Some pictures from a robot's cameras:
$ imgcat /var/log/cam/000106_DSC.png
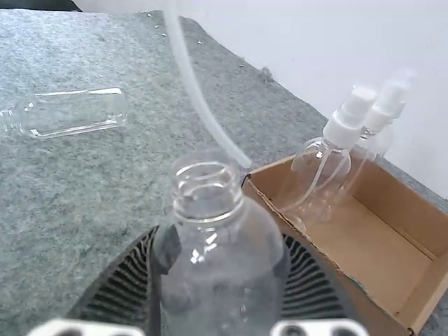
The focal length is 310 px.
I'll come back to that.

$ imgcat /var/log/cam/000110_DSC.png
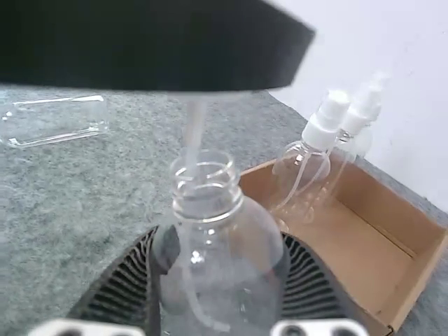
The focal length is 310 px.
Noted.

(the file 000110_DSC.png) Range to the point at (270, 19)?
The depth is 2.4 in.

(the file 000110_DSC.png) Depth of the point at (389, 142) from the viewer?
The depth is 18.8 in.

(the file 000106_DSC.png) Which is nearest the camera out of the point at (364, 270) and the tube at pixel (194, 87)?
The point at (364, 270) is closest.

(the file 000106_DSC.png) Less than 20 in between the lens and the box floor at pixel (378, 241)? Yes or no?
Yes

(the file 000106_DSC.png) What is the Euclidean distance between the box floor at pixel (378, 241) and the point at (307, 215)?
They're about 3.2 in apart.

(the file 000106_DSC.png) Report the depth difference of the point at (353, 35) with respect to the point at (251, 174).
7.6 in more distance.

